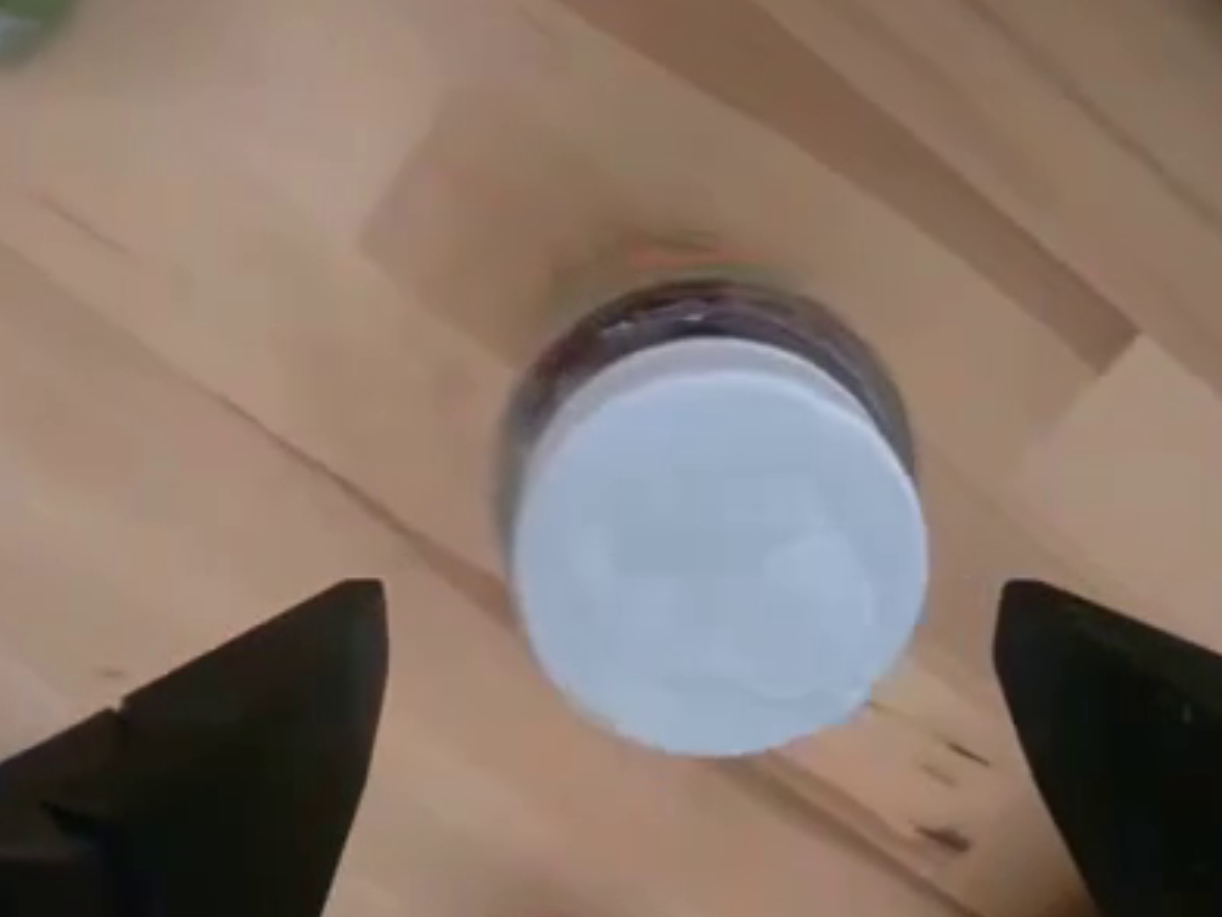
- Camera distance of the cap at (716,548)?
- 11.9 cm.
- How wide is the cap at (716,548), so I know how far to open the claw?
- 4.9 cm.
